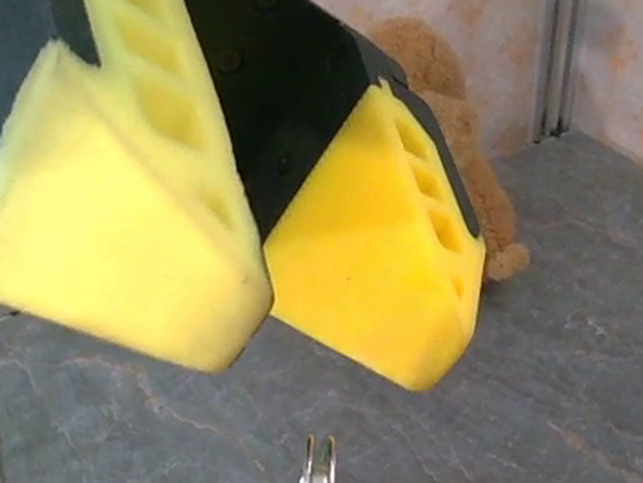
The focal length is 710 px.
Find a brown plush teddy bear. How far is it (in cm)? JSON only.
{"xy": [424, 55], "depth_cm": 54.4}
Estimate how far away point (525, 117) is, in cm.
91.0
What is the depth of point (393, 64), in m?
0.165
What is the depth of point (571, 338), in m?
0.597
